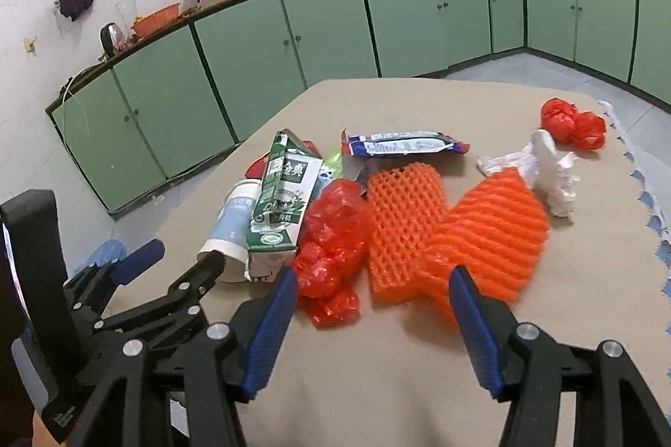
the red bag near 330,249, width
Answer: 5.0 centimetres.
How far are the flat wrapper near 405,144 and the white tissue near 549,174 from each other?
Answer: 14.9 centimetres.
Tell me the actual length of the red bag near 330,249.
Answer: 11.2 centimetres.
How far does the white tissue near 549,174 lie from the point of view of this shot?
Answer: 23.5 centimetres.
